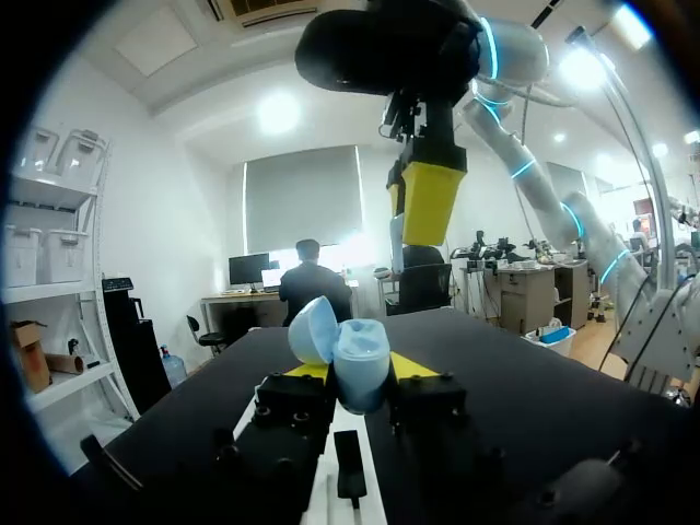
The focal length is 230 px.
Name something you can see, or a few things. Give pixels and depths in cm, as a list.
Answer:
- case (347, 348): 8.4 cm

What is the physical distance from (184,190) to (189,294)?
3.542ft

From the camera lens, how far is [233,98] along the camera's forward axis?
139.2 centimetres

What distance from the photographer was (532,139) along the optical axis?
2213mm

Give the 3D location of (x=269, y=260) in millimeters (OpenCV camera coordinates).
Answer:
(-988, -73, 2372)

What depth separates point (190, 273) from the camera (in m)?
1.883

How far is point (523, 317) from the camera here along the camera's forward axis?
1.405m

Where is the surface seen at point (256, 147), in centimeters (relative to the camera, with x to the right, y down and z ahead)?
(-126.7, -146.9, 232.4)

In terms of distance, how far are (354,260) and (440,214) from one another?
2.621 m

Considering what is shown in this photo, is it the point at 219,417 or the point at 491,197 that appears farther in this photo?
the point at 491,197

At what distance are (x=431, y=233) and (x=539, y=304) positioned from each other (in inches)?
73.25

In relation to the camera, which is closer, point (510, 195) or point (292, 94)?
point (292, 94)

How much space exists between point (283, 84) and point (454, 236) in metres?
2.609

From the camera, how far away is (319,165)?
8.866 ft

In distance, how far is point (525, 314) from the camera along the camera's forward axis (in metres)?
1.378

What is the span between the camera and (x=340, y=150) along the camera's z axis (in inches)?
106.80

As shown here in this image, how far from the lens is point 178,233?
1728mm

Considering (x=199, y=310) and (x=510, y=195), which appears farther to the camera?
(x=510, y=195)
